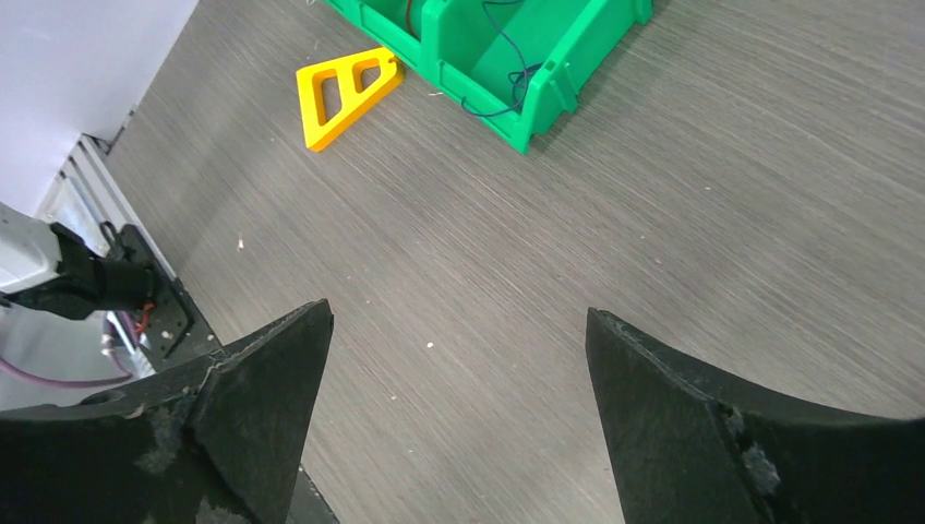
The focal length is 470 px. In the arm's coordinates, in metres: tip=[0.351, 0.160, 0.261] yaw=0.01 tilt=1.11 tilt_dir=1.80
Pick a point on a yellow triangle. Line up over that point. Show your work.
Yellow triangle: pixel (345, 68)
Going straight down, the gripper lands at: (588, 335)
Offset right in the image ≈ -0.233 m
Offset up in the image ≈ 0.278 m
Image right, in the arm's axes = (cos(yaw), sin(yaw)) = (cos(0.01), sin(0.01)) = (1.000, 0.010)
Image up, in the arm's axes = (-sin(yaw), cos(yaw)) = (-0.010, 1.000)
Move = offset right × image right + offset up × image up = -0.233 × (1.000, 0.010) + 0.278 × (-0.010, 1.000) = (-0.236, 0.276) m
Target = tip + move = (0.351, 0.160) + (-0.236, 0.276) = (0.115, 0.436) m
Distance to move = √((-0.236)² + 0.276²) = 0.363 m
Lined up already (within 0.02 m)? 0.363 ≥ 0.02, so no
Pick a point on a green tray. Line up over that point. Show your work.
Green tray: pixel (470, 49)
Going straight down, the gripper lands at: (588, 335)
Offset right in the image ≈ -0.087 m
Offset up in the image ≈ 0.255 m
Image right, in the arm's axes = (cos(yaw), sin(yaw)) = (cos(0.01), sin(0.01)) = (1.000, 0.010)
Image up, in the arm's axes = (-sin(yaw), cos(yaw)) = (-0.010, 1.000)
Move = offset right × image right + offset up × image up = -0.087 × (1.000, 0.010) + 0.255 × (-0.010, 1.000) = (-0.090, 0.254) m
Target = tip + move = (0.351, 0.160) + (-0.090, 0.254) = (0.261, 0.414) m
Distance to move = √((-0.090)² + 0.254²) = 0.269 m
Lined up already (within 0.02 m)? 0.269 ≥ 0.02, so no
